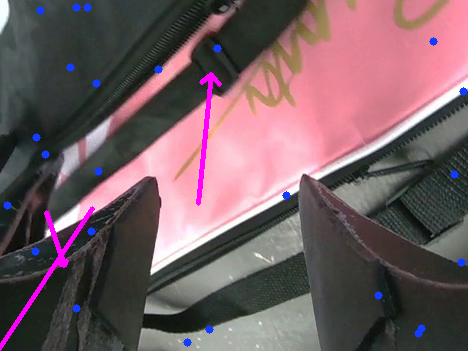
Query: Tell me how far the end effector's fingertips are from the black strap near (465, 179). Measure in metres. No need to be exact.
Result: 0.09 m
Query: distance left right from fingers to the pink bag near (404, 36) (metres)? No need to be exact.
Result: right: 0.06 m
